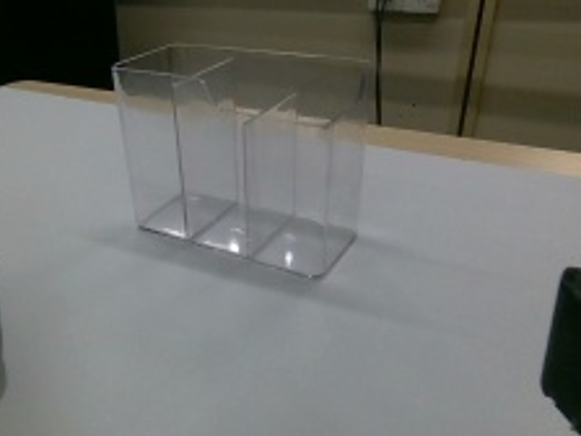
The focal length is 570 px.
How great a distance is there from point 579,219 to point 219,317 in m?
0.23

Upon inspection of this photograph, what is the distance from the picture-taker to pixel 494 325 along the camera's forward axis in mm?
271

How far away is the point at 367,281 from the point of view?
0.30m

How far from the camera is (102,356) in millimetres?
245

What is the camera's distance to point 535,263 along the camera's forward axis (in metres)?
0.32

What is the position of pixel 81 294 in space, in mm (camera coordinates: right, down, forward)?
(-110, 40, 286)

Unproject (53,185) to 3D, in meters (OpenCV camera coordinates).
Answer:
(-0.175, -0.024, 0.400)

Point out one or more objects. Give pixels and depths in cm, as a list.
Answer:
- organizer (237, 159): 28.6 cm

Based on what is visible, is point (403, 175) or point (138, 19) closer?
point (403, 175)

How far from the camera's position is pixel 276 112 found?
314 mm

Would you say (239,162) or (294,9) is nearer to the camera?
(239,162)

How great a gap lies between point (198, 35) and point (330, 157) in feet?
5.05

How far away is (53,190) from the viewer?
1.284 feet

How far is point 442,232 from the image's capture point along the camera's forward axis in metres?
0.34

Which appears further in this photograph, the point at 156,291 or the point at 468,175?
the point at 468,175

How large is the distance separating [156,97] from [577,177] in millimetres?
292

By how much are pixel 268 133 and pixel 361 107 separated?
0.169ft

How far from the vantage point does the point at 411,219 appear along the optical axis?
1.177 feet
